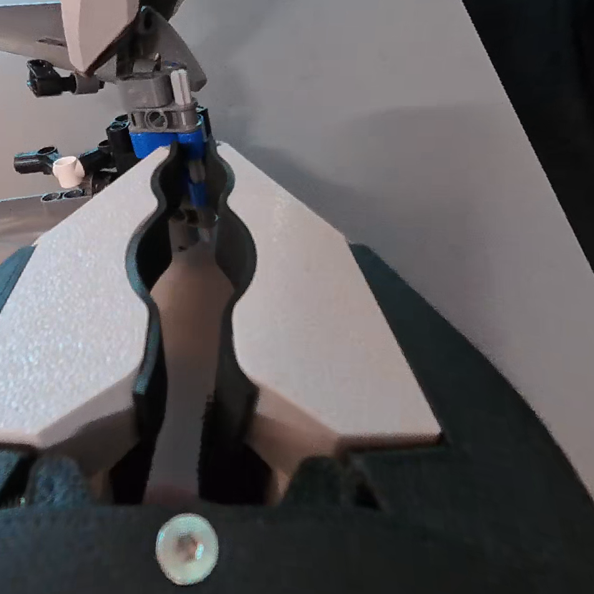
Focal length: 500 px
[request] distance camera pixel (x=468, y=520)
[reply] About 6.6 centimetres
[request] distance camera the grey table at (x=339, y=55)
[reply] About 19.3 centimetres
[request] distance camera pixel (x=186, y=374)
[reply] About 16.4 centimetres
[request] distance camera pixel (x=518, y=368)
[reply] About 16.8 centimetres
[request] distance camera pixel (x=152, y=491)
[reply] About 15.7 centimetres
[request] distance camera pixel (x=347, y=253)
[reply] About 9.7 centimetres
